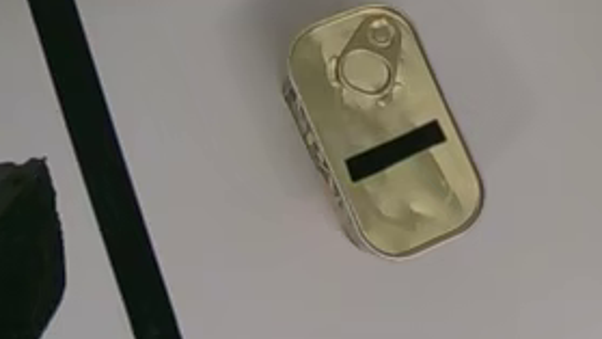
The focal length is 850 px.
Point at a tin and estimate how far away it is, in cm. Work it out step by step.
Location: (385, 134)
Opposite edges: (328, 16), (431, 246)
Size in pixels = sqrt((431 - 328)**2 + (246 - 16)**2) = 252 px
True size ~ 10.1 cm
Depth = focal length * true size / size in pixels = 850 * 10.1 / 252 = 34.1 cm
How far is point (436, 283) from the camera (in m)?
0.384
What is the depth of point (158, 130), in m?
0.366
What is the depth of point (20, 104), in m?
0.355
